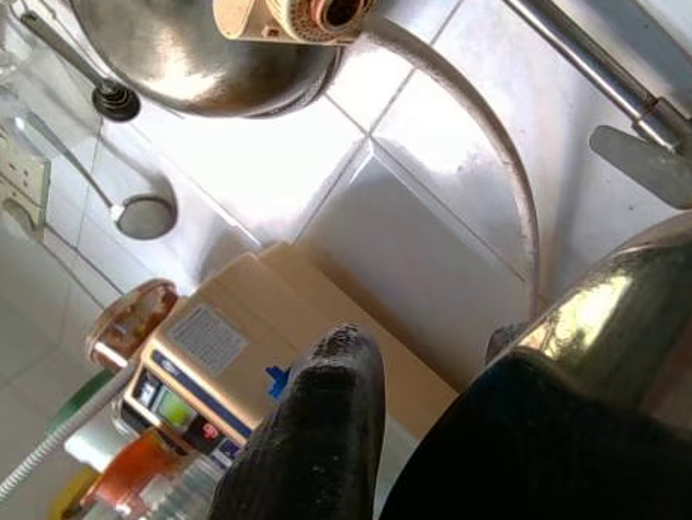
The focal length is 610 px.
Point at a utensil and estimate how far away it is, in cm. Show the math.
Position in the image: (114, 100)
Edge pixels: (16, 19), (134, 116)
Size in the image = sqrt((134 - 16)^2 + (116 - 19)^2) = 153 px
Physical size: about 14.0 cm
Distance from the camera = focal length * physical size / size in the image = 610 * 14.0 / 153 = 55.8 cm
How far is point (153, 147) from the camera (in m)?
0.61
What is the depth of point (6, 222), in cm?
86.2
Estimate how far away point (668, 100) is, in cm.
34.1
